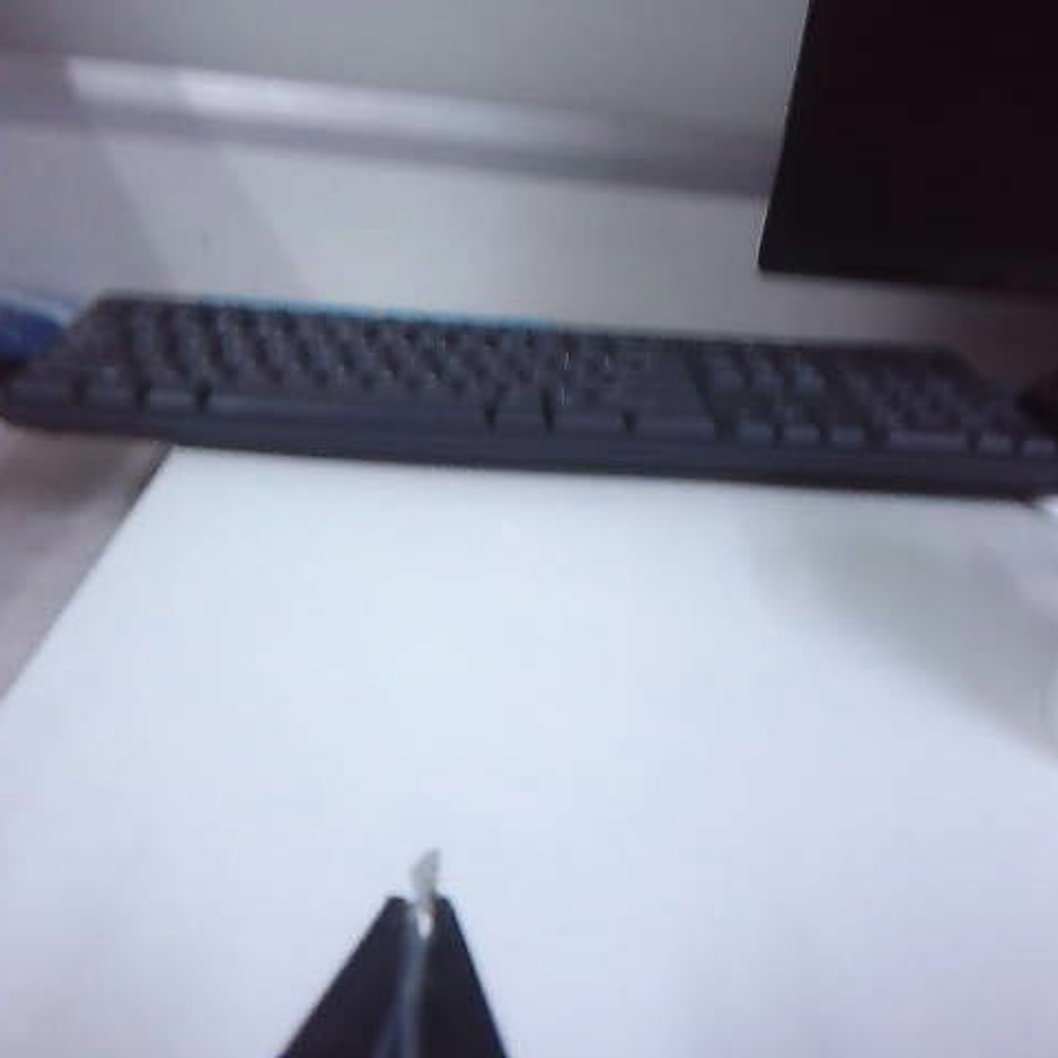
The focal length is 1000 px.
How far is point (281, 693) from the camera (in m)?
0.289
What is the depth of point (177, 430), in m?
0.400
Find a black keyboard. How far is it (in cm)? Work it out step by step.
Position in the image: (525, 397)
Edges: (32, 362), (1050, 431)
Apparent span = √((1050 - 32)² + (431 - 362)²) = 1020 px
Physical span ≈ 43.5 cm
Depth = focal length · physical span / apparent span = 1000 · 43.5 / 1020 = 42.6 cm
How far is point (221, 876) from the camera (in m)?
0.233
